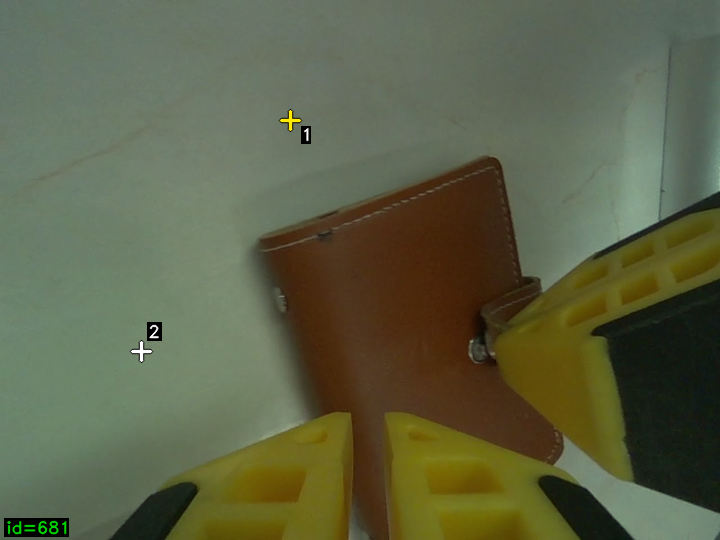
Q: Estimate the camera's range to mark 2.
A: 9.6 centimeters
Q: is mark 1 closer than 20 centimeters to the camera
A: yes
